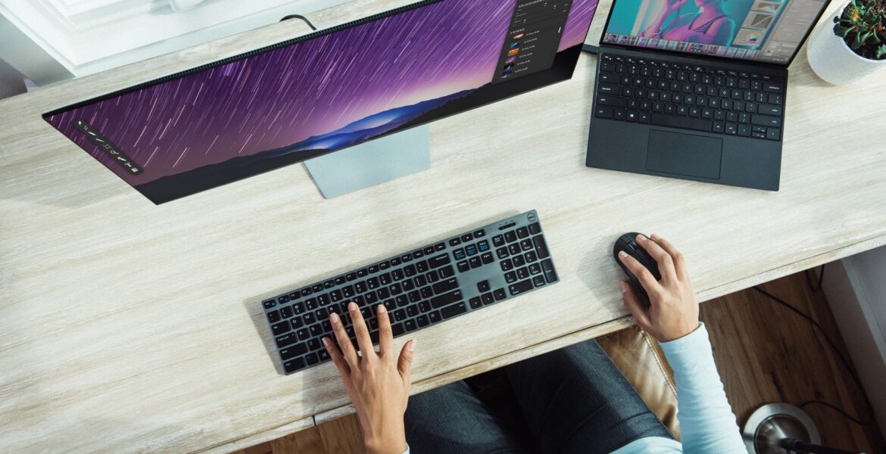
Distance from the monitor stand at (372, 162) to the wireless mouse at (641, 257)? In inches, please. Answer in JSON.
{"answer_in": 16.6}

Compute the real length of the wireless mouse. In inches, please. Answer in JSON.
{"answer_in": 4.3}

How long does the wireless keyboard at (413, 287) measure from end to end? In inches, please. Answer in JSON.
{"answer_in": 16.9}

